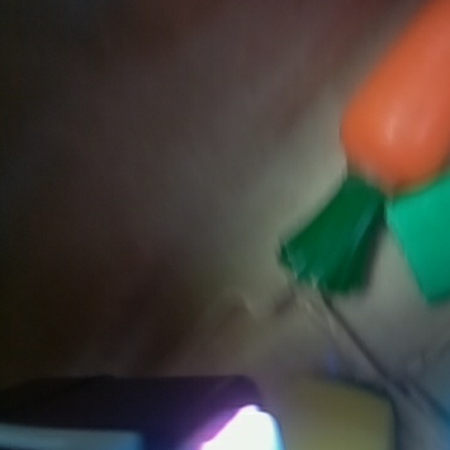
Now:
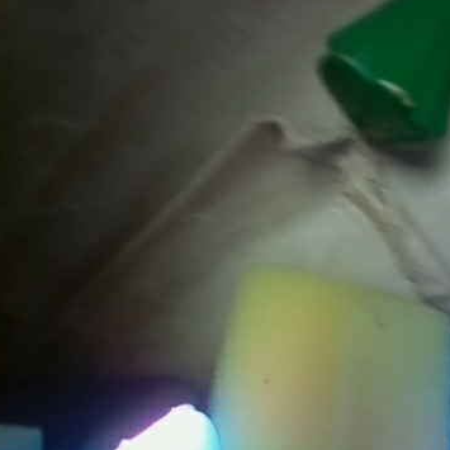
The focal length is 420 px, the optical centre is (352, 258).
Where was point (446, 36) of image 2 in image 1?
[358, 229]
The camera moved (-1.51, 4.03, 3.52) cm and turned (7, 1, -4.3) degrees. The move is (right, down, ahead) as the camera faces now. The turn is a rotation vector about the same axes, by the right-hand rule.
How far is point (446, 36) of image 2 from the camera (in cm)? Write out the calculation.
Match in image 1: (358, 229)
Lens distortion: too large to triangulate
Depth by eye ≈ 6.4 cm
